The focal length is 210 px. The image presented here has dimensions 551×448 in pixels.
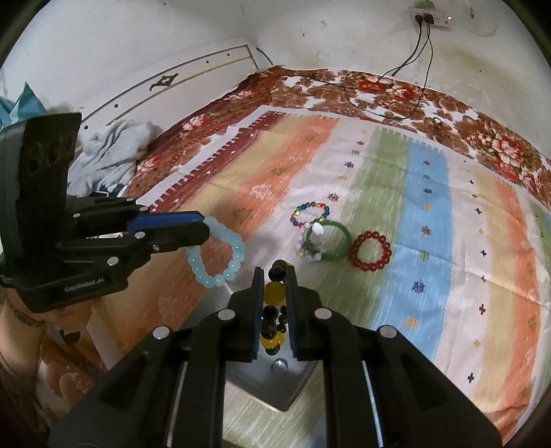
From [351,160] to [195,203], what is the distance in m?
0.364

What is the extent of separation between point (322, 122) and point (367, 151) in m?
0.194

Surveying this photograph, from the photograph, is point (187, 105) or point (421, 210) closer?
point (421, 210)

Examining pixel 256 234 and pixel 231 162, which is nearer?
pixel 256 234

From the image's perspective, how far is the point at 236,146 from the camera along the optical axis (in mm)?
558

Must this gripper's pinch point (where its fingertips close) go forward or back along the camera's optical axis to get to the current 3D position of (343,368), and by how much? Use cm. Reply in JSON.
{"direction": "back", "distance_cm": 8.0}

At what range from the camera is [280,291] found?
0.114 meters

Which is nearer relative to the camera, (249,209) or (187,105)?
(249,209)

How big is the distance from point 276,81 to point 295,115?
1.185ft

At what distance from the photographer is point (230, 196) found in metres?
0.422

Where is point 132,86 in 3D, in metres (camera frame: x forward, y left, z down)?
(0.569, 0.579, -0.551)

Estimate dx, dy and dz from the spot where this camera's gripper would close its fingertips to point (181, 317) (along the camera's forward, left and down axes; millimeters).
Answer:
(132, 137, 100)

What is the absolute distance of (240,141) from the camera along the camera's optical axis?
571mm

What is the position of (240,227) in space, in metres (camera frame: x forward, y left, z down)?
(0.365, 0.061, 0.009)

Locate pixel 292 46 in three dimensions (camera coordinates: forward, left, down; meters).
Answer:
(0.845, -0.091, -0.950)

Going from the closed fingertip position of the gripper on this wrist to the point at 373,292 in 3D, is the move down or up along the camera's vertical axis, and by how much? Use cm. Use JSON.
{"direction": "down", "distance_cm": 6.1}

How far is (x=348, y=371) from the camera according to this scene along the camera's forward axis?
4.8 centimetres

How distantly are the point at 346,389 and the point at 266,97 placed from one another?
926 millimetres

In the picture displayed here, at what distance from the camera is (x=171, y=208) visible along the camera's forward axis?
16.58 inches

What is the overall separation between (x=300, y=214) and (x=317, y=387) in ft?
0.912

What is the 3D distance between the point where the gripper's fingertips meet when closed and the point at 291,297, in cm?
3.8

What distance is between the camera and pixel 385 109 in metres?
0.617

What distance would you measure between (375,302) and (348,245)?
10.0cm

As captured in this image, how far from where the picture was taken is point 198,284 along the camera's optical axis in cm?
29.5

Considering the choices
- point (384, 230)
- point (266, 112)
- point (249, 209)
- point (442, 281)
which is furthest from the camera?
point (266, 112)

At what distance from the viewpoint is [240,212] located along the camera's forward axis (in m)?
0.389

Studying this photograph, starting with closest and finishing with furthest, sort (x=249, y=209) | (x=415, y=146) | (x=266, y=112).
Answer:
(x=249, y=209) < (x=415, y=146) < (x=266, y=112)
